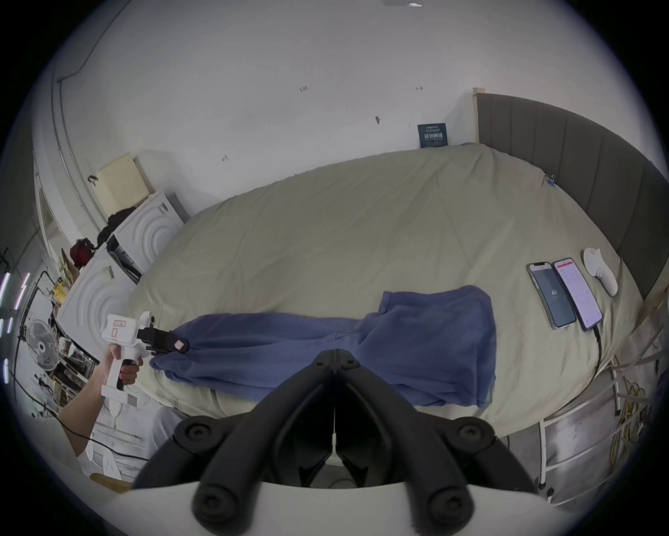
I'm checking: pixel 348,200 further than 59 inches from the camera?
no
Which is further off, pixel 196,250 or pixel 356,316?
It would be pixel 196,250.
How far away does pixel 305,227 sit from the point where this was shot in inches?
I'd estimate 22.0 inches.
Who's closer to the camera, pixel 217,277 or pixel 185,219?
Pixel 217,277 is closer.
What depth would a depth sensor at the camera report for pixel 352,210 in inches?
Looks like 21.8 inches.
